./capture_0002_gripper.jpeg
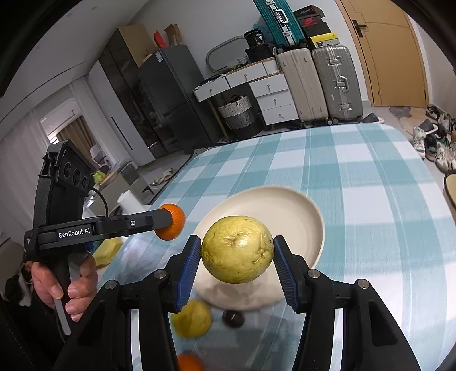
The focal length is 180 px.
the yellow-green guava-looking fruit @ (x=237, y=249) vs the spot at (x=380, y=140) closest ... The yellow-green guava-looking fruit @ (x=237, y=249)
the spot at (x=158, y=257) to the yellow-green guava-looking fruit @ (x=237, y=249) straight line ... 26.8 cm
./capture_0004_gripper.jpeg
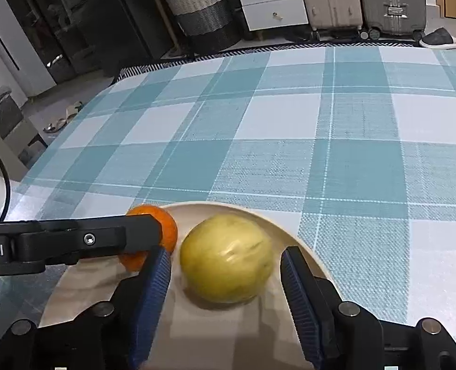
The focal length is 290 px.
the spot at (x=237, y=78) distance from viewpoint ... 34.4 cm
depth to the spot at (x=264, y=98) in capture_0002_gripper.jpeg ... 144.7 cm
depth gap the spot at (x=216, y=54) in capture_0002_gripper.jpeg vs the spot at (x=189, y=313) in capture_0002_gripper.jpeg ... 138.3 cm
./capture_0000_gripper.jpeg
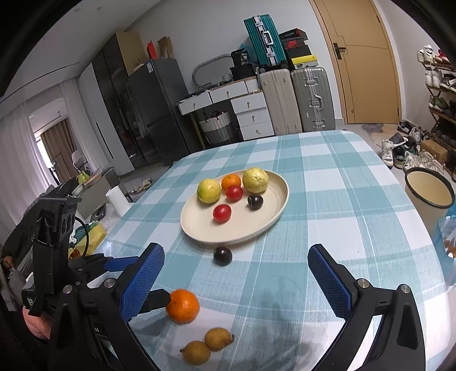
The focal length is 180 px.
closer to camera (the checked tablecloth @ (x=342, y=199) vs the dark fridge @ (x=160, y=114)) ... The checked tablecloth
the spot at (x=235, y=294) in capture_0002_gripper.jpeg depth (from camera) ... 18.6 cm
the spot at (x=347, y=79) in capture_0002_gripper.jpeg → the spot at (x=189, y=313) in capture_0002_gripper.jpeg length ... 167.8 cm
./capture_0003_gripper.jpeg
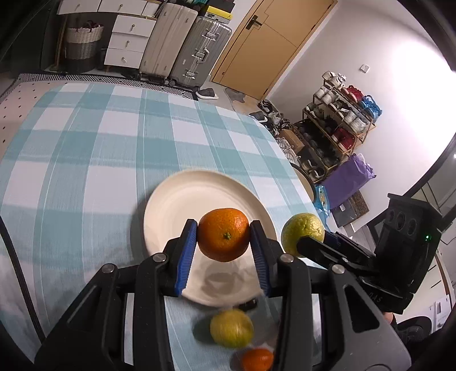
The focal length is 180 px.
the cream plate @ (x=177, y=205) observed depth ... 23.5 cm
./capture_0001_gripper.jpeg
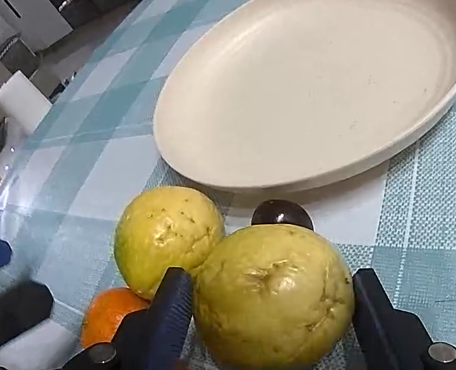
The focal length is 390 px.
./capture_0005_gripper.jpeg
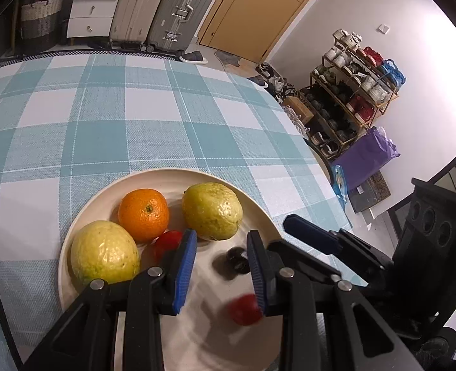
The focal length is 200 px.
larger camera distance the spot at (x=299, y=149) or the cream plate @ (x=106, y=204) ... The spot at (x=299, y=149)
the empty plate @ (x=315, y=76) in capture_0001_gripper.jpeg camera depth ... 21.7 cm
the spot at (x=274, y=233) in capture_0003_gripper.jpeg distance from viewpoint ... 25.9 cm
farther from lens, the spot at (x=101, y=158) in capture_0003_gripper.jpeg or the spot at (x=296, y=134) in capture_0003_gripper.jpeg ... The spot at (x=296, y=134) in capture_0003_gripper.jpeg
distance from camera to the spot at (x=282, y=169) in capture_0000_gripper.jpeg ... 38.7 cm
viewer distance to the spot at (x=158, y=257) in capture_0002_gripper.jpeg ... 30.2 cm
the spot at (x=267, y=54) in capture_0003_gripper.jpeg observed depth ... 182.2 cm
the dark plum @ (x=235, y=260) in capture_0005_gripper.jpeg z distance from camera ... 15.9 cm
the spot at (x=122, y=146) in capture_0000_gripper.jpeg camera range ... 248.2 cm
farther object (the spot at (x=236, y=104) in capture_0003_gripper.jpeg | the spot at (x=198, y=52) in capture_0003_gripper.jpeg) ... The spot at (x=236, y=104) in capture_0003_gripper.jpeg
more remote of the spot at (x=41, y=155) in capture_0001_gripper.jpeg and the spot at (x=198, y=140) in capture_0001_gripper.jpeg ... The spot at (x=41, y=155) in capture_0001_gripper.jpeg
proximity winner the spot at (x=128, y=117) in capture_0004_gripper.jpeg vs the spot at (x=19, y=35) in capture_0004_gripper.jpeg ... The spot at (x=128, y=117) in capture_0004_gripper.jpeg
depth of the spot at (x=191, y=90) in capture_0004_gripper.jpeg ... 36.2 cm
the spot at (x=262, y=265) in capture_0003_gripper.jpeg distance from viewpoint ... 8.3 cm
